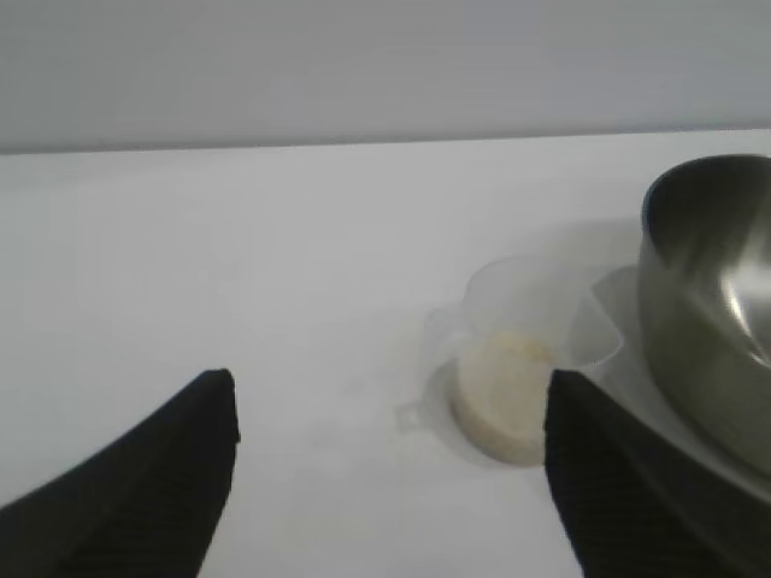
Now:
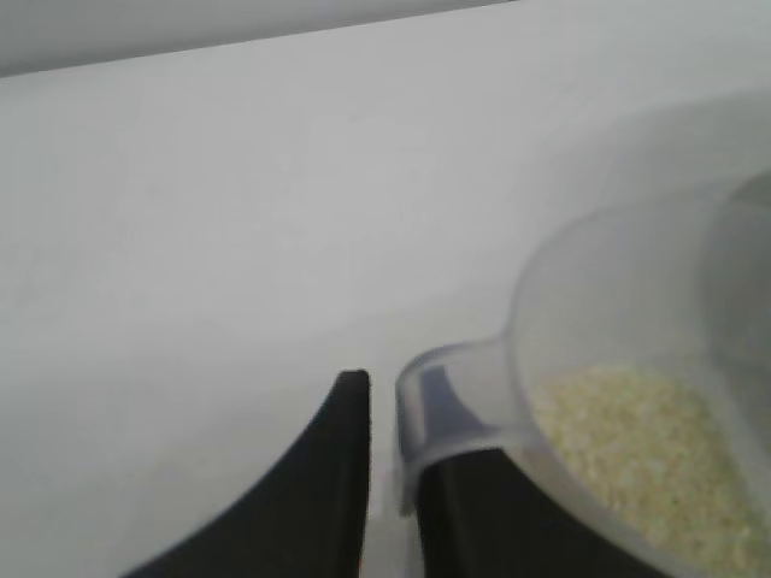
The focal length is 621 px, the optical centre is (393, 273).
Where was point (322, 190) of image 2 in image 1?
[377, 245]
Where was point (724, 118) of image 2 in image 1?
[627, 233]
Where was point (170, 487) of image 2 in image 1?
[296, 374]
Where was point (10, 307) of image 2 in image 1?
[208, 284]
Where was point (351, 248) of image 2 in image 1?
[392, 278]
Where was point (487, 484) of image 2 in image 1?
on the gripper
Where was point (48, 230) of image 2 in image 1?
[224, 247]
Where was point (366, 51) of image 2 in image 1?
[411, 162]
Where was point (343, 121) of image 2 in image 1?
[393, 205]
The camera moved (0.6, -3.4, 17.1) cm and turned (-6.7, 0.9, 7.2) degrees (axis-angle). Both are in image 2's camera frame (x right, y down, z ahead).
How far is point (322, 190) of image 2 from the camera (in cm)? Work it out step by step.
In image 1: (377, 245)
Lens distortion: small
With the camera's turn undone = (377, 245) rotated by (6.7, -0.9, -7.2) degrees = (359, 175)
Parallax in x = 359 − 322 = 37 px
Pixels from centre = 359 − 393 = -34 px
Depth = (focal length × move right − pixels from centre × move ahead) ÷ parallax = (621 × 0.6 − (-34) × 17.1) ÷ 37 = (372.6 − (-581.4)) ÷ 37 = 954 ÷ 37 = 25.8 cm
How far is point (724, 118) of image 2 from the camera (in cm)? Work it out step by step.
In image 1: (627, 233)
Lens distortion: small
With the camera's turn undone = (627, 233) rotated by (6.7, -0.9, -7.2) degrees = (608, 131)
Parallax in x = 608 − 724 = -116 px
Pixels from centre = 608 − 393 = 215 px
Depth = (focal length × move right − pixels from centre × move ahead) ÷ parallax = (621 × 0.6 − 215 × 17.1) ÷ (-116) = (372.6 − 3676.5) ÷ (-116) = -3303.9 ÷ (-116) = 28.5 cm
